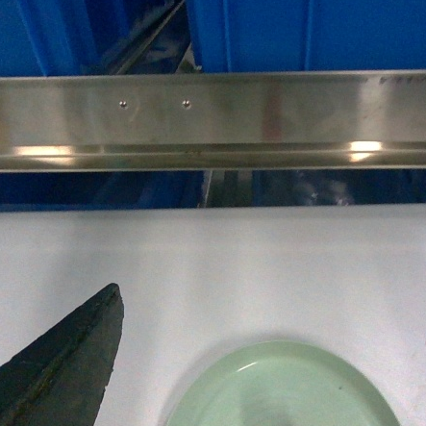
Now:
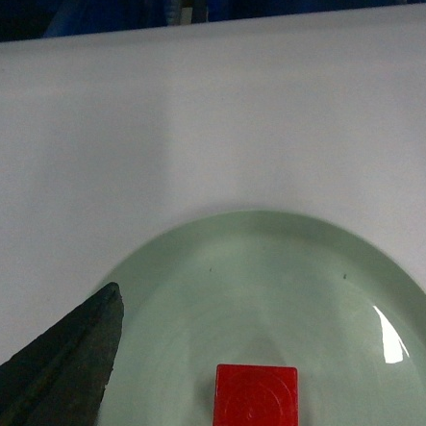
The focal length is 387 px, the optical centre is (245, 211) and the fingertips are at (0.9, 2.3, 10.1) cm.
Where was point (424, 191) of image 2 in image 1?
[392, 334]
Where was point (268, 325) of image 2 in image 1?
[293, 415]
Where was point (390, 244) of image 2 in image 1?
[369, 368]
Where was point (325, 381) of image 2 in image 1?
out of view
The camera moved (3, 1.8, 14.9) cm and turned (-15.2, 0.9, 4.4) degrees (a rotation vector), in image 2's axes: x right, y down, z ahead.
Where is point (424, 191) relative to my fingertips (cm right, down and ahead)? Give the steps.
In image 1: (392, 334)
Lens distortion: small
With the camera's turn undone = (392, 334) rotated by (15.2, -0.9, -4.4) degrees = (384, 216)
Shift in x = 384 - 424 = -40 px
Pixels from centre = 384 - 245 = 139 px
Depth = (focal length · move right - pixels from centre · move ahead) / shift = (387 · 3 - 139 · 14.9) / (-40) = (1161 - 2071.1) / (-40) = -910.1 / (-40) = 22.8 cm
Right of the camera = (x - centre x) · depth / focal length = (424 - 245) · 22.8 / 387 = 10.5 cm
Down from the camera = (y - centre y) · depth / focal length = (191 - 211) · 22.8 / 387 = -1.2 cm
From the fingertips = (right, down, depth) - fingertips = (10.5, -1.2, 22.8) - (0.9, 2.3, 10.1) = (9.6, -3.5, 12.7) cm
Between the fingers? no
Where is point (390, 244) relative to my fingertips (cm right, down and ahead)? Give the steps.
In image 1: (369, 368)
Lens distortion: small
With the camera's turn undone = (369, 368) rotated by (15.2, -0.9, -4.4) degrees = (362, 249)
Shift in x = 362 - 390 = -28 px
Pixels from centre = 362 - 245 = 117 px
Depth = (focal length · move right - pixels from centre · move ahead) / shift = (387 · 3 - 117 · 14.9) / (-28) = (1161 - 1743.3) / (-28) = -582.3 / (-28) = 20.8 cm
Right of the camera = (x - centre x) · depth / focal length = (390 - 245) · 20.8 / 387 = 7.8 cm
Down from the camera = (y - centre y) · depth / focal length = (244 - 211) · 20.8 / 387 = 1.8 cm
From the fingertips = (right, down, depth) - fingertips = (7.8, 1.8, 20.8) - (0.9, 2.3, 10.1) = (6.9, -0.5, 10.7) cm
Between the fingers? no
